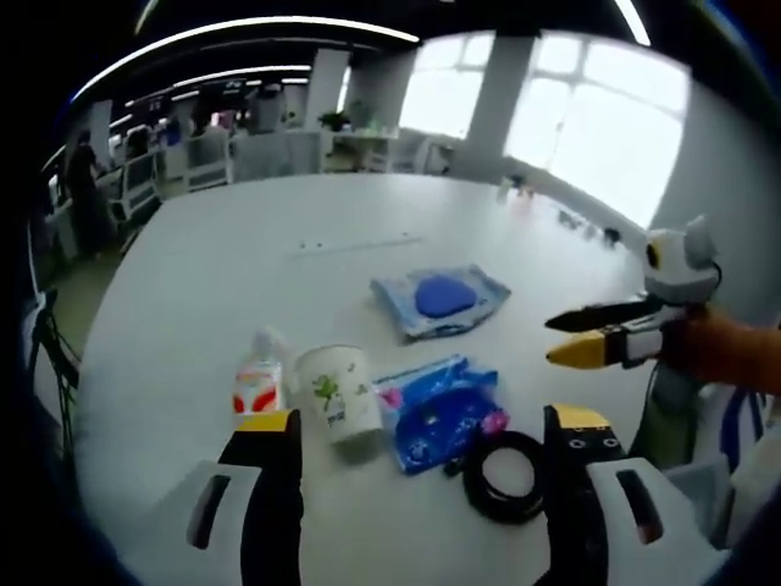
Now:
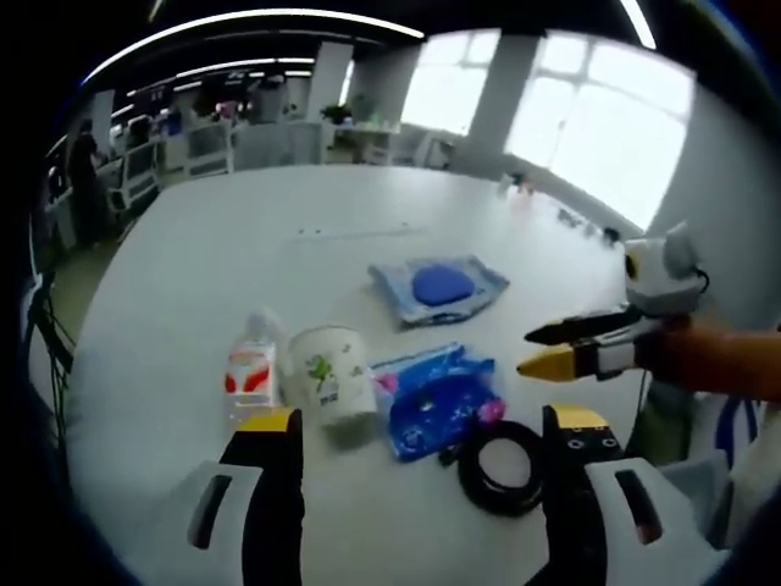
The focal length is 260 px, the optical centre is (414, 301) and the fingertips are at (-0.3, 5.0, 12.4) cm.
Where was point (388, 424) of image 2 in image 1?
[394, 439]
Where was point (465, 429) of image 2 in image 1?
[469, 440]
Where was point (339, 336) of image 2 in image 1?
[344, 355]
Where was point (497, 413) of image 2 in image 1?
[500, 424]
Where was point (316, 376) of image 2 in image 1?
[323, 395]
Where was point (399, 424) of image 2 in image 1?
[405, 438]
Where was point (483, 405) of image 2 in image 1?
[487, 417]
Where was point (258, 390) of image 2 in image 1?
[266, 409]
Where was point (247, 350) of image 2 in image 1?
[254, 371]
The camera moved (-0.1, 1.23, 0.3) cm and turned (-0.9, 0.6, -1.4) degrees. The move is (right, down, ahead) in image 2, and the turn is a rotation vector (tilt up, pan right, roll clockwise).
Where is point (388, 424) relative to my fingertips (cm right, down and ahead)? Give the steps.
Same point in image 1: (394, 439)
Lens distortion: small
Corrected for the turn = (394, 439) rotated by (0.9, -0.6, 1.4) degrees = (388, 433)
Disparity in y = 433 - 424 = 9 px, too small to triangulate
Estimated depth ≈ 21.5 cm
Right of the camera ≈ -2.4 cm
Down from the camera ≈ 11.1 cm
Offset = (right, down, depth) - fingertips = (-2.4, 11.1, 21.5) - (-0.3, 5.0, 12.4) = (-2.1, 6.1, 9.1) cm
Would the fingertips close on that exact spot? no
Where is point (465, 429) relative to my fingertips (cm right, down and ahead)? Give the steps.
Same point in image 1: (469, 440)
Lens distortion: too large to triangulate
Estimated depth ≈ 22.5 cm
Right of the camera ≈ 4.9 cm
Down from the camera ≈ 12.3 cm
Offset = (right, down, depth) - fingertips = (4.9, 12.3, 22.5) - (-0.3, 5.0, 12.4) = (5.2, 7.3, 10.1) cm
Would the fingertips close on that exact spot? no
